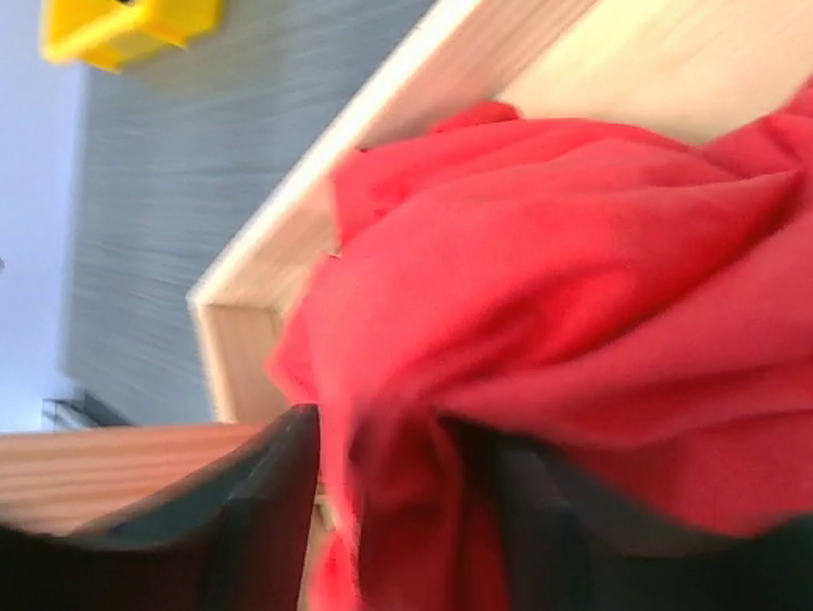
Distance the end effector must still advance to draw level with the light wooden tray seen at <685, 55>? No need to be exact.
In the gripper's forward direction, the gap from the tips to the light wooden tray seen at <685, 55> measures 14 cm.
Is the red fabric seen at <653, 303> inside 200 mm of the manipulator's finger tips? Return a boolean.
true
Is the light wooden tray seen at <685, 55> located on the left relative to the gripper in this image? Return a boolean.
false
